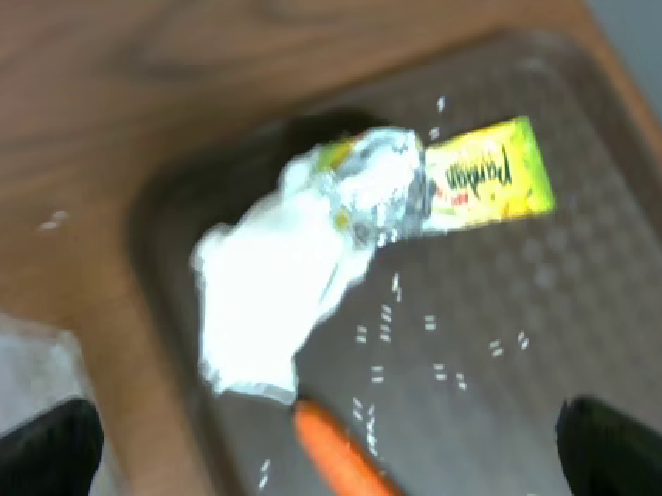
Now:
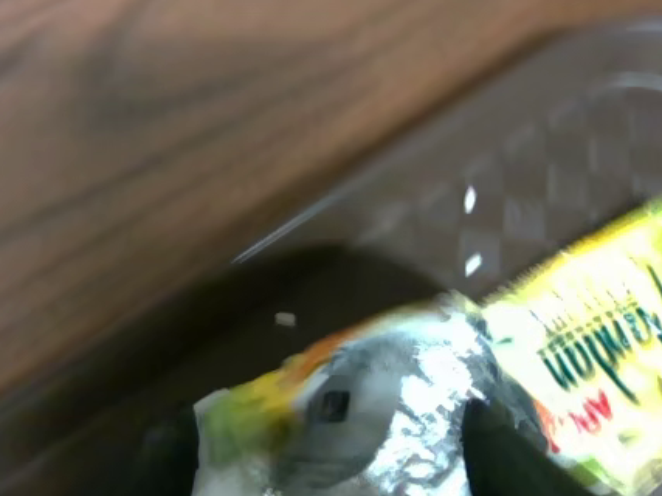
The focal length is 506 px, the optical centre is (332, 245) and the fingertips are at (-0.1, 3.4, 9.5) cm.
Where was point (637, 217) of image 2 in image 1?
[505, 124]
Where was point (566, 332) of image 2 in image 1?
[460, 168]
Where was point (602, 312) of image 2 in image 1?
[477, 163]
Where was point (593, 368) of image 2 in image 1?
[466, 183]
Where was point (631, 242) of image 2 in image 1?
[499, 135]
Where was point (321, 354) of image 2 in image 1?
[360, 137]
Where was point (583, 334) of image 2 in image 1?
[467, 170]
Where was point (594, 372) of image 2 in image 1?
[466, 185]
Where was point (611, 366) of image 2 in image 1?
[474, 184]
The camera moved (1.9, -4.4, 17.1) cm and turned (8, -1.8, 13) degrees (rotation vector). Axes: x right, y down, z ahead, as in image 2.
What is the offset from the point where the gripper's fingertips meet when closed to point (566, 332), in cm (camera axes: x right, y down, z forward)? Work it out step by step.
Match in image 1: (460, 168)
Lens distortion: small
Corrected for the turn = (460, 168) rotated by (-8, 1.8, -13) degrees = (462, 210)
Disparity in y = 210 - 332 = -122 px
Pixels from centre = 210 - 245 = -35 px
Depth = (focal length · move down - pixels from centre · move ahead) / disparity = (506 · (-4.4) - (-35) · 17.1) / (-122) = (-2226.4 - (-598.5)) / (-122) = -1627.9 / (-122) = 13.3 cm
Right of the camera = (x - centre x) · depth / focal length = (566 - 332) · 13.3 / 506 = 6.2 cm
Down from the camera = (y - centre y) · depth / focal length = (332 - 245) · 13.3 / 506 = 2.3 cm
From the fingertips = (right, down, depth) - fingertips = (6.2, 2.3, 13.3) - (-0.1, 3.4, 9.5) = (6.3, -1.1, 3.8) cm
Between the fingers? no
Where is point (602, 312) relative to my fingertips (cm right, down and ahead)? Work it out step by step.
Match in image 1: (477, 163)
Lens distortion: small
Corrected for the turn = (477, 163) rotated by (-8, 1.8, -13) degrees = (477, 201)
Disparity in x = 477 - 602 = -125 px
Pixels from centre = 477 - 332 = 145 px
Depth = (focal length · move right - pixels from centre · move ahead) / disparity = (506 · 1.9 - 145 · 17.1) / (-125) = (961.4 - 2479.5) / (-125) = -1518.1 / (-125) = 12.1 cm
Right of the camera = (x - centre x) · depth / focal length = (602 - 332) · 12.1 / 506 = 6.5 cm
Down from the camera = (y - centre y) · depth / focal length = (312 - 245) · 12.1 / 506 = 1.6 cm
From the fingertips = (right, down, depth) - fingertips = (6.5, 1.6, 12.1) - (-0.1, 3.4, 9.5) = (6.6, -1.8, 2.6) cm
Between the fingers? no
